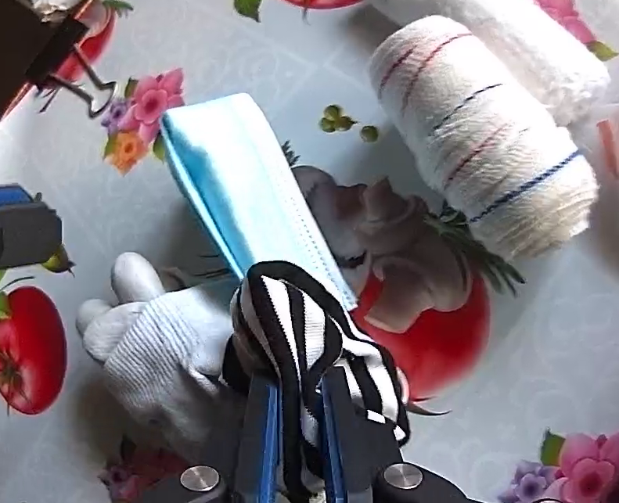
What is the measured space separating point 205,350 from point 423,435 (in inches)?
3.12

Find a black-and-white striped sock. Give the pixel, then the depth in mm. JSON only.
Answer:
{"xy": [301, 329], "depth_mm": 116}

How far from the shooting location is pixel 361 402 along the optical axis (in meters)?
0.11

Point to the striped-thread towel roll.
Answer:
(490, 141)

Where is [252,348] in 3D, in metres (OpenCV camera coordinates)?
(-0.014, 0.024, 0.118)

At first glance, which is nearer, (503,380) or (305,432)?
(305,432)

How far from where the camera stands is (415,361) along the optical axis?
0.16 metres

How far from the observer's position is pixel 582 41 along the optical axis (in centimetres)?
16.0

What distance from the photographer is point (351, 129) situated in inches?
7.22

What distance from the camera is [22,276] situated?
0.23m

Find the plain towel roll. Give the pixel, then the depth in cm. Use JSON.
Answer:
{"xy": [481, 9], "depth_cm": 15.1}

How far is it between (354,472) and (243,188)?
9.1cm

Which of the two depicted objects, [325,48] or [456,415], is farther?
[325,48]

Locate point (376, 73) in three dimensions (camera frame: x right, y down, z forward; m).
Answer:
(0.022, -0.057, 0.147)

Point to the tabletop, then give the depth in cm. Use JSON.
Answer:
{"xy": [189, 20], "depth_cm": 22.3}

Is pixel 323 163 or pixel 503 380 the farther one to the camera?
pixel 323 163

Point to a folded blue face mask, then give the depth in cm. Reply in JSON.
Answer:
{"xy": [238, 181], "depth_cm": 14.4}

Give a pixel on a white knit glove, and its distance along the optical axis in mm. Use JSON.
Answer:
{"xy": [153, 338], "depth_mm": 138}

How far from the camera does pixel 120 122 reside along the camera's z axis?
223 millimetres

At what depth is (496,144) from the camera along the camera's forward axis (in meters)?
0.12

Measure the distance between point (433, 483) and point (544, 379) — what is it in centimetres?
8.8

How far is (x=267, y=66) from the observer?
0.663ft

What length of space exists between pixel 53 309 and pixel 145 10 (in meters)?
0.17
